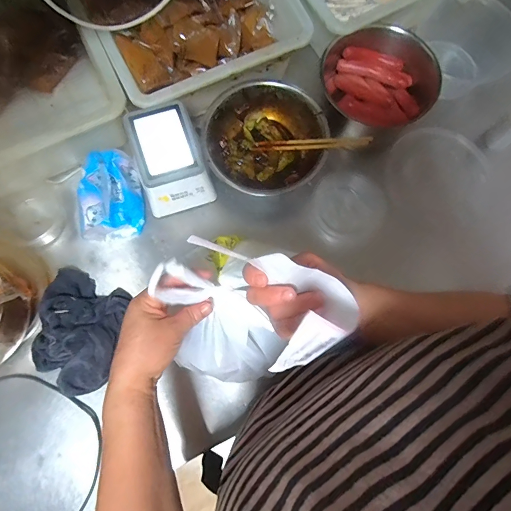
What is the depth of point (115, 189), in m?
0.509
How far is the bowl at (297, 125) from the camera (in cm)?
55.2
